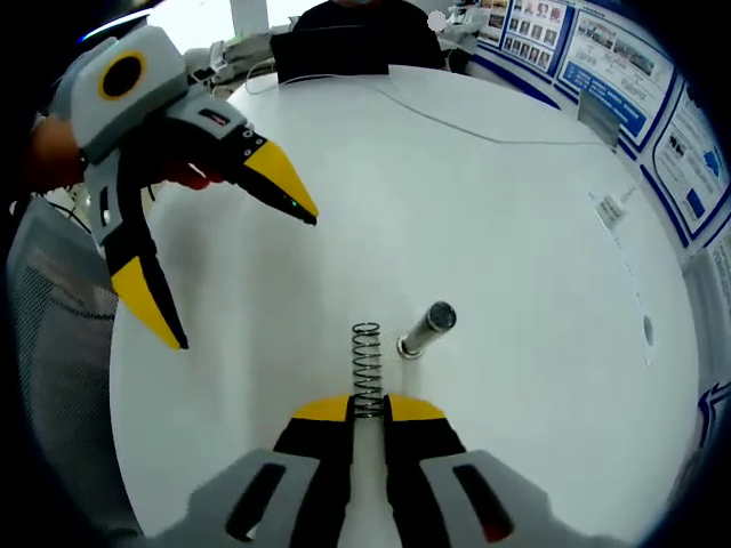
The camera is 13.6 centimeters above the tabletop.
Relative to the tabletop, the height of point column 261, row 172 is 6.9 centimeters.
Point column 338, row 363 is 0.0 centimeters above the tabletop.
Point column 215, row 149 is 8.2 centimeters above the tabletop.
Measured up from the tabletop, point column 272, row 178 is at 6.6 centimeters.
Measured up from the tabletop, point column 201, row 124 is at 9.5 centimeters.
